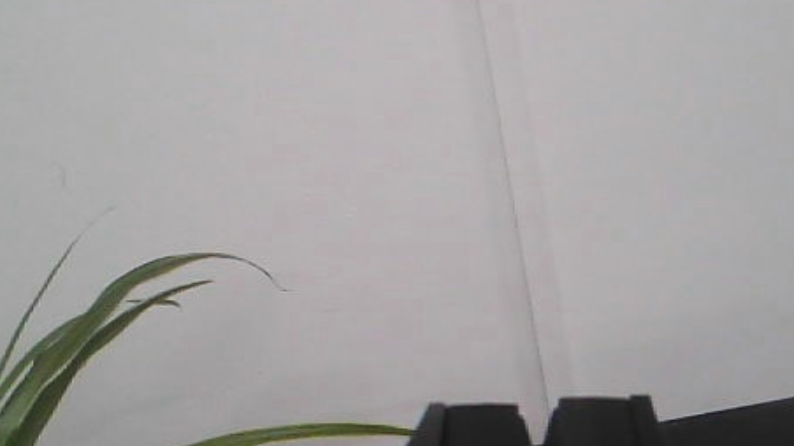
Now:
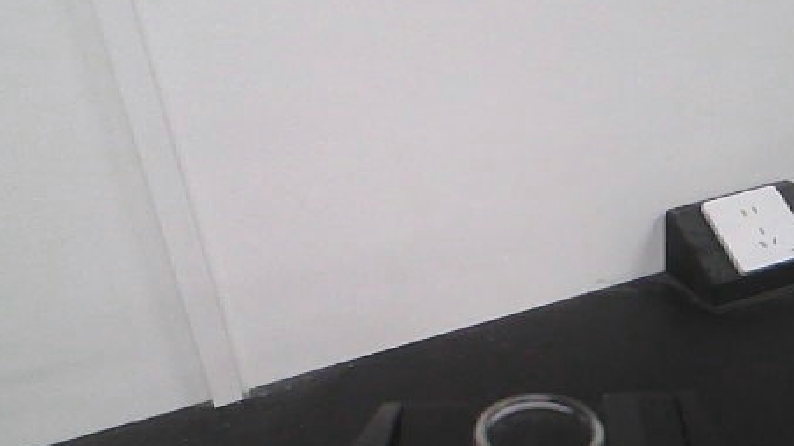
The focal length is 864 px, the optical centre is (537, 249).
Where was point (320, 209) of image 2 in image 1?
[658, 275]
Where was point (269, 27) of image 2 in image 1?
[630, 115]
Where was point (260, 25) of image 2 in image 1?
[623, 113]
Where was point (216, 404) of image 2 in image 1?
hidden
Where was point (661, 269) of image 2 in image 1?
out of view
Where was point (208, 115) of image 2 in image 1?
[573, 189]
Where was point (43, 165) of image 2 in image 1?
[445, 228]
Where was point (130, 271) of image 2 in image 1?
[500, 320]
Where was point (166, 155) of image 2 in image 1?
[537, 222]
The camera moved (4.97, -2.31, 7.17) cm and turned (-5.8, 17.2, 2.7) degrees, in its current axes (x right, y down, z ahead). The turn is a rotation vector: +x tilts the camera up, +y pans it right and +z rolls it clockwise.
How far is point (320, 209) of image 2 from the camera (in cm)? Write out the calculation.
In image 1: (658, 275)
Lens distortion: small
Without the rotation = (658, 275) rotated by (5.8, -17.2, -2.7) degrees = (395, 187)
Shift in x = 395 - 320 = 75 px
Pixels from centre = 395 - 537 = -142 px
Depth = (focal length × move right - pixels from centre × move ahead) / shift = (864 × 4.97 - (-142) × 7.17) / 75 = (4294.08 - (-1018.14)) / 75 = 5312.22 / 75 = 70.8 cm
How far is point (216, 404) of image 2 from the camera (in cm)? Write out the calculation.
In image 1: hidden, so can't triangulate
Depth by eye ≈ 72.6 cm
